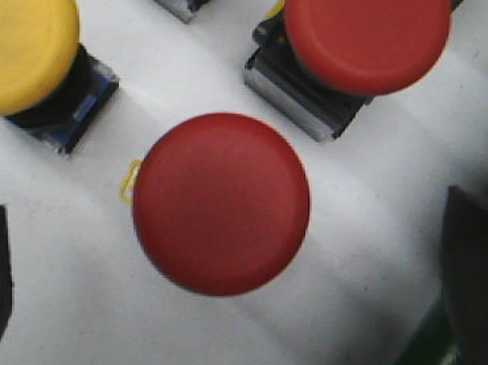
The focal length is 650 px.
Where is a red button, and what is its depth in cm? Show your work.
Position in the image: (221, 188)
Opposite edges: (221, 114), (221, 294)
Apparent size = 294 - 114 = 180 px
True size ≈ 3.8 cm
Depth = focal length * true size / apparent size = 650 * 3.8 / 180 = 13.7 cm
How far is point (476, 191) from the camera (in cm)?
21.8
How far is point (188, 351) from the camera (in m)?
0.20
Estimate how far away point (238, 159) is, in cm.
13.9
